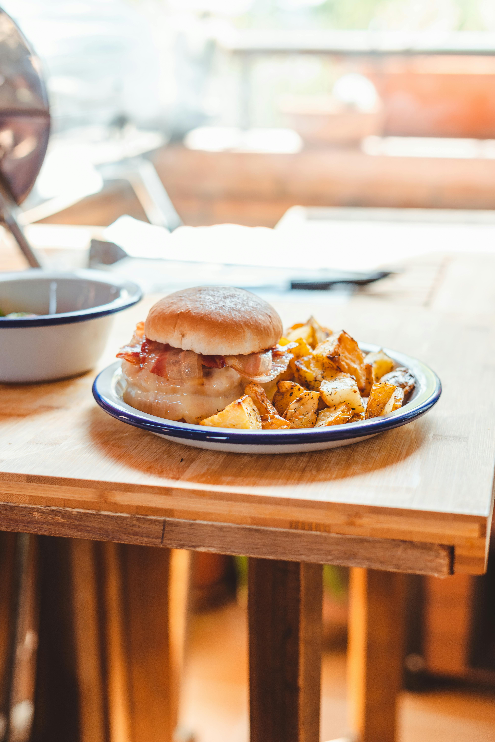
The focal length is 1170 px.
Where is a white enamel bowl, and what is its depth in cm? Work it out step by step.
Location: (271, 438)
Edges: (110, 414), (437, 399)
Apparent size = √((437 - 110)² + (414 - 399)²) = 327 px
True size ≈ 21.7 cm
Depth = focal length × true size / apparent size = 1170 × 21.7 / 327 = 77.6 cm
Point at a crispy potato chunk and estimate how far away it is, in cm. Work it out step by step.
Location: (344, 356)
Edges: (328, 338), (366, 384)
Apparent size = √((366 - 328)² + (384 - 338)²) = 60 px
True size ≈ 4.4 cm
Depth = focal length × true size / apparent size = 1170 × 4.4 / 60 = 85.8 cm
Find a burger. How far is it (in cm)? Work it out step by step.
Location: (202, 353)
Edges: (126, 383), (280, 320)
Apparent size = √((280 - 126)² + (383 - 320)²) = 166 px
True size ≈ 11.7 cm
Depth = focal length × true size / apparent size = 1170 × 11.7 / 166 = 82.5 cm
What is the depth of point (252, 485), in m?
0.751
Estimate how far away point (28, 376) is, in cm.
94.5
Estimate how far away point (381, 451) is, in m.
0.799
